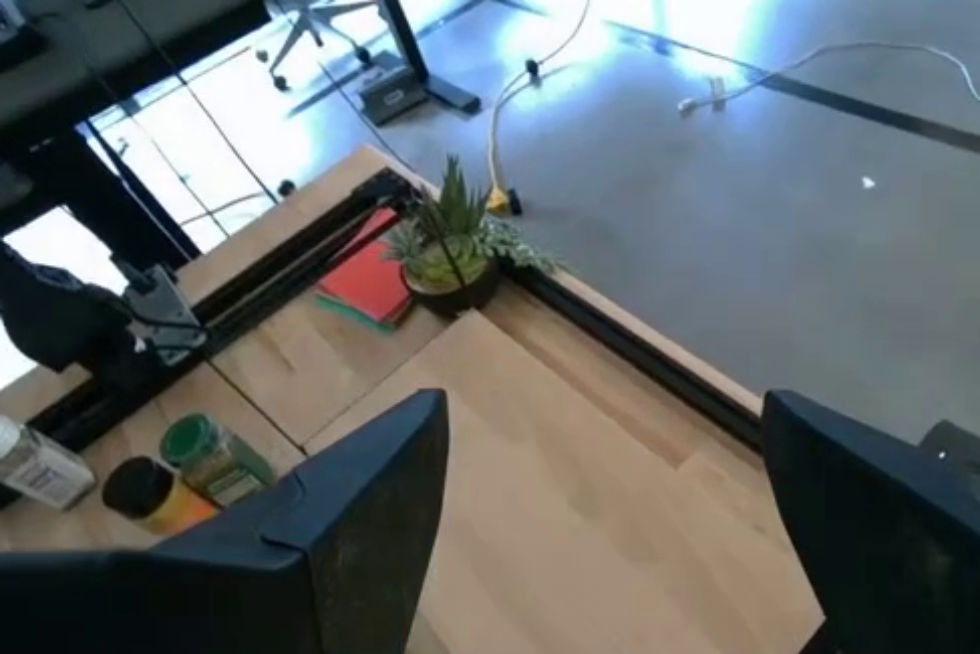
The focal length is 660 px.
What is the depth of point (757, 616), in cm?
40.1
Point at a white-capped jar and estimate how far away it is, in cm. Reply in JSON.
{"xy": [9, 449], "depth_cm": 58.2}
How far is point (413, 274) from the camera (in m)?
0.65
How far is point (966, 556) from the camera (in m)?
0.06
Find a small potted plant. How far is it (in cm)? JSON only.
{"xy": [451, 242], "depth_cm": 64.6}
